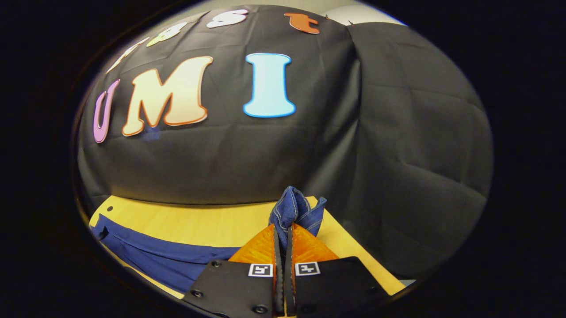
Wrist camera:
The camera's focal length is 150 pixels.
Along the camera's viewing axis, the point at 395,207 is 17.1 in out.
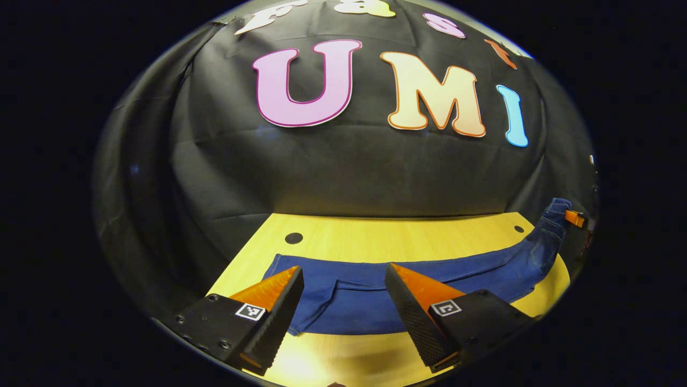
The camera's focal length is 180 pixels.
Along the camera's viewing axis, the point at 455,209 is 22.3 in out.
